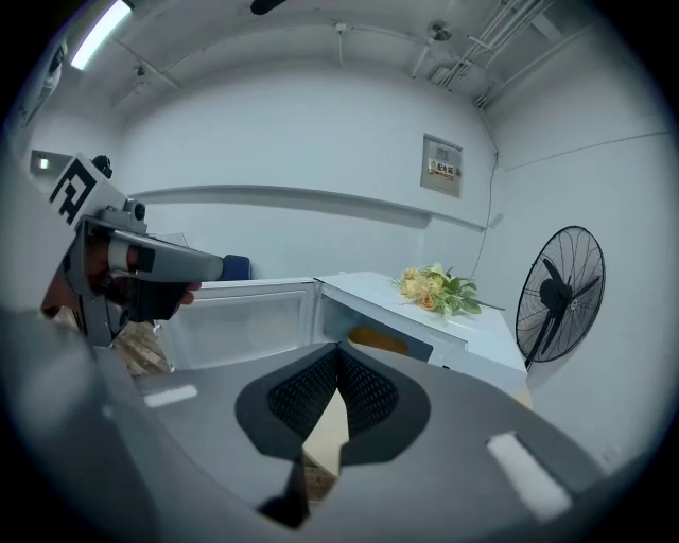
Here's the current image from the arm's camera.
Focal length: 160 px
[request] Can you tell how far the spot at pixel column 389, row 335 is from the camera (metres)?
[reply] 0.47
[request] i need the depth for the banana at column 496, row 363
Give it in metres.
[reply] Not in the image
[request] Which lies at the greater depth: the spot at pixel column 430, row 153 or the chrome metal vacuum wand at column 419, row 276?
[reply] Not in frame
[request] Estimate depth: the container at column 373, row 342. Give it in metres.
[reply] 0.47
[request] Estimate the camera's range to the spot at pixel column 266, row 226. Give it in metres.
[reply] 1.43
